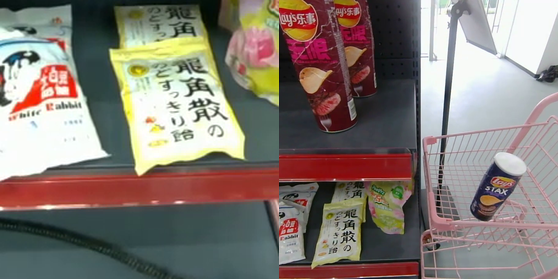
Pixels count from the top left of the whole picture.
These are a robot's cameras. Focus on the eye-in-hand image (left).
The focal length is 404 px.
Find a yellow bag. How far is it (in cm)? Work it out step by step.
Pixel: (174, 108)
Endpoints: (127, 115), (222, 94)
Size in pixels = sqrt((222 - 127)^2 + (115 - 94)^2) = 97 px
Physical size ≈ 11.3 cm
Depth = focal length * physical size / size in pixels = 404 * 11.3 / 97 = 47.1 cm
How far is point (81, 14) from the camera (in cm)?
58.9
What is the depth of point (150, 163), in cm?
40.3
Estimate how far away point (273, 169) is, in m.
0.424
